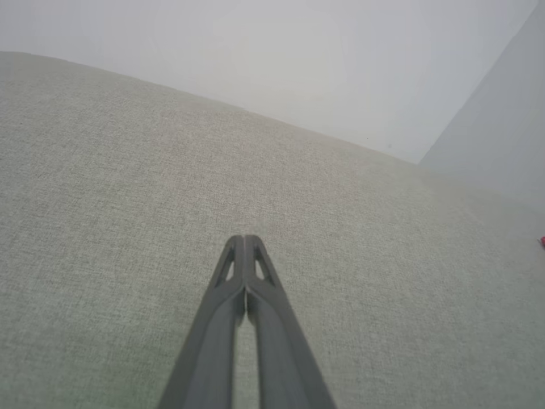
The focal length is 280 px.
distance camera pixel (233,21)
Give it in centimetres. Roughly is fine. 50 cm
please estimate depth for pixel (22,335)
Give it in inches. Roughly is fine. 5 in
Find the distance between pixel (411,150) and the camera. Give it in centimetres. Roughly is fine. 72 cm
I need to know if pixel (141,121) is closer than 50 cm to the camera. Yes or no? yes
